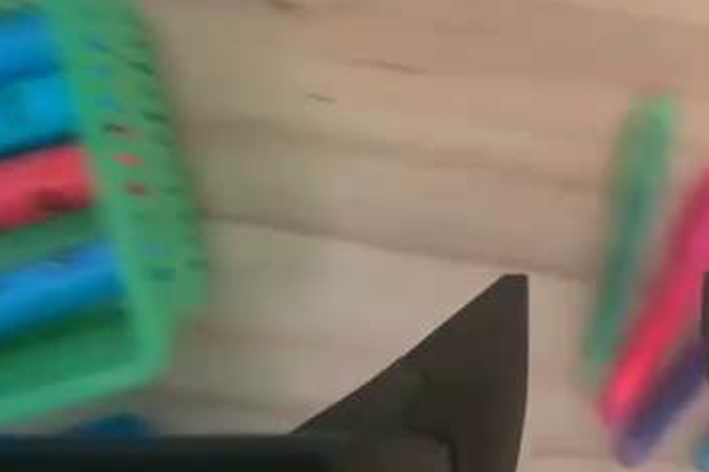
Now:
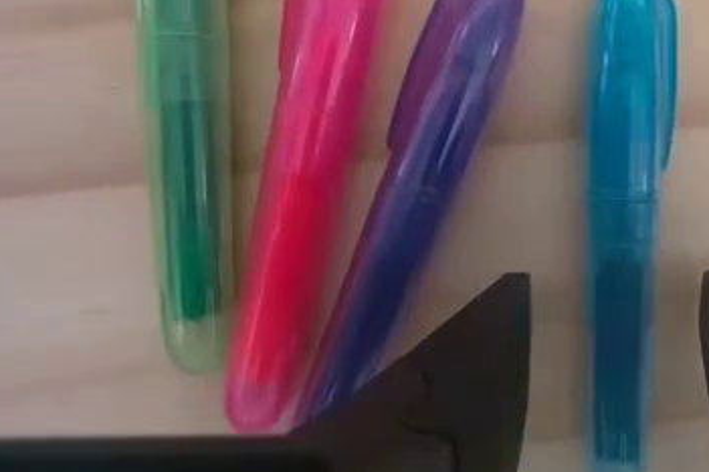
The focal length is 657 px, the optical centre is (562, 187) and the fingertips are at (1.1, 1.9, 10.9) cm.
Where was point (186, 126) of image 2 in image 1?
[621, 263]
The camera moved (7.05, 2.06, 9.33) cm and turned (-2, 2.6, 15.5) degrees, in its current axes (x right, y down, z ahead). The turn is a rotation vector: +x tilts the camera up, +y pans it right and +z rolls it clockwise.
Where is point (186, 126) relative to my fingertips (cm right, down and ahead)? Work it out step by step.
Match in image 1: (621, 263)
Lens distortion: small
With the camera's turn undone = (621, 263) rotated by (2, -2.6, -15.5) degrees = (606, 225)
Parallax in x = 606 - 186 = 420 px
Pixels from centre = 606 - 562 = 44 px
Depth = (focal length * move right - pixels from centre * move ahead) / parallax = (657 * 7.05 - 44 * 9.33) / 420 = (4631.85 - 410.52) / 420 = 4221.33 / 420 = 10.1 cm
Right of the camera = (x - centre x) * depth / focal length = (186 - 562) * 10.1 / 657 = -5.8 cm
Down from the camera = (y - centre y) * depth / focal length = (126 - 187) * 10.1 / 657 = -0.9 cm
Offset = (right, down, depth) - fingertips = (-5.8, -0.9, 10.1) - (1.1, 1.9, 10.9) = (-6.9, -2.8, -0.8) cm
Between the fingers? no
